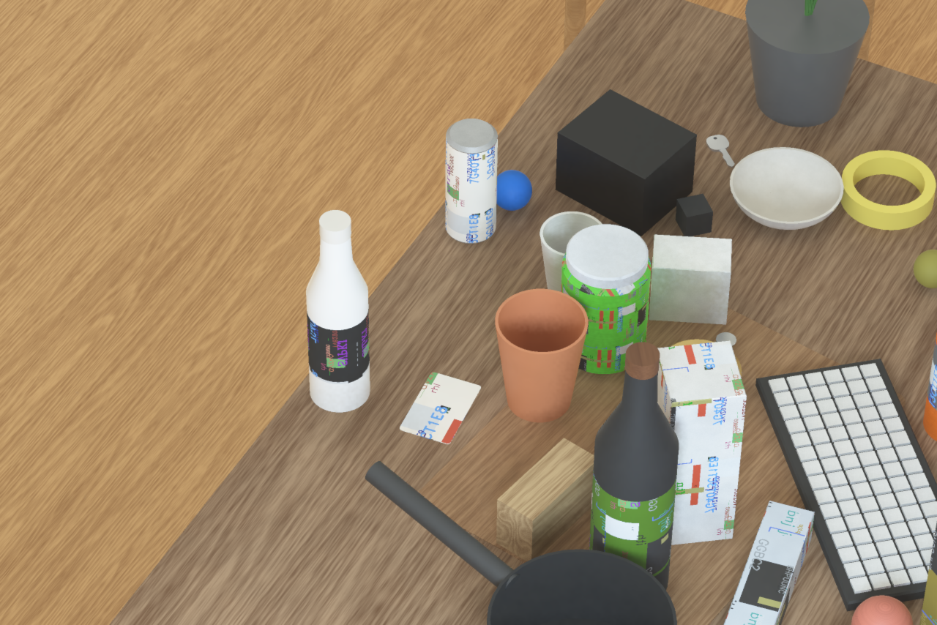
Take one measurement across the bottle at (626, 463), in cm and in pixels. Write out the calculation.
True span ≈ 7.4 cm
Endpoints: (594, 461), (676, 467)
Apparent span = √((676 − 594)² + (467 − 461)²) = 82 px
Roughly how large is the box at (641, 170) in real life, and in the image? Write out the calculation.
True span ≈ 15.4 cm
Endpoints: (563, 128), (687, 195)
Apparent span = √((687 − 563)² + (195 − 128)²) = 141 px
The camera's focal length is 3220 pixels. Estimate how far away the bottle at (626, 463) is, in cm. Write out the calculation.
Distance = focal length × true span ÷ apparent span = 3220 × 7.4 ÷ 82 = 290.6 cm
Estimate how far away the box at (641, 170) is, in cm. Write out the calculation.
Distance = focal length × true span ÷ apparent span = 3220 × 15.4 ÷ 141 = 351.7 cm
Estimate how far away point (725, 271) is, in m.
3.228
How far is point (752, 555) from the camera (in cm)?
300.6
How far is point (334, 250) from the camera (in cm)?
305.6
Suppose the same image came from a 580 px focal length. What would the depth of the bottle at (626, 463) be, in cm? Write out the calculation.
Distance = focal length × true span ÷ apparent span = 580 × 7.4 ÷ 82 = 52.3 cm
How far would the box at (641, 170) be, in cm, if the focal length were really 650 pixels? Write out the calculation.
Distance = focal length × true span ÷ apparent span = 650 × 15.4 ÷ 141 = 71.0 cm
